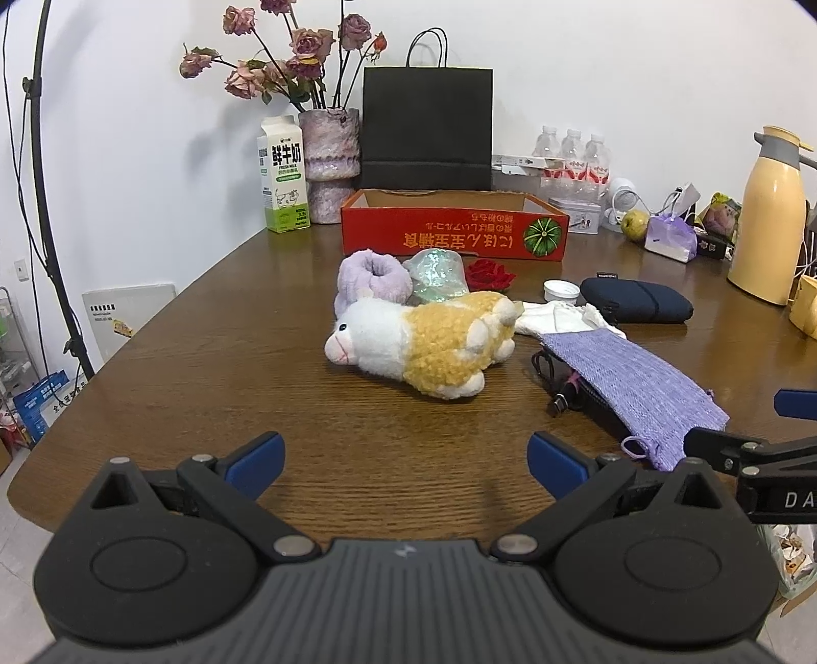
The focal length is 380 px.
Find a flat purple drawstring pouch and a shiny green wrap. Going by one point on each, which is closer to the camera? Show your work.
Flat purple drawstring pouch: pixel (639, 388), depth ≈ 22.2 cm
Shiny green wrap: pixel (439, 273), depth ≈ 33.2 cm
Compare the depths: 22.2 < 33.2
Answer: flat purple drawstring pouch
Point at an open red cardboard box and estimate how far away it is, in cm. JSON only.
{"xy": [455, 232], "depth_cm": 51.5}
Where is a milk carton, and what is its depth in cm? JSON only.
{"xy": [284, 175], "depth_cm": 65.4}
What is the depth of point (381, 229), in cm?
51.4
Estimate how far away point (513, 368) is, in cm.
28.7
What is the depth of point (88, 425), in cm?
21.2
